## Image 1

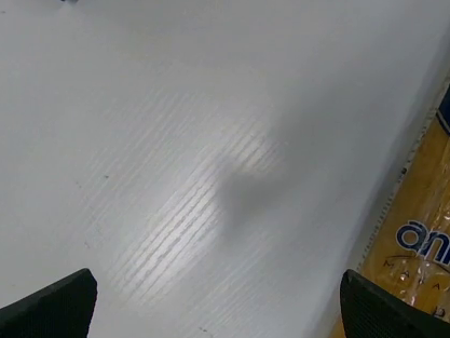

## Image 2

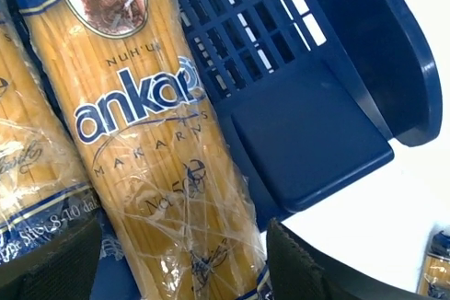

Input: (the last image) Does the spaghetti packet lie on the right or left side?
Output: Left
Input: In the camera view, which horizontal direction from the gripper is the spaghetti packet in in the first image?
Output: Right
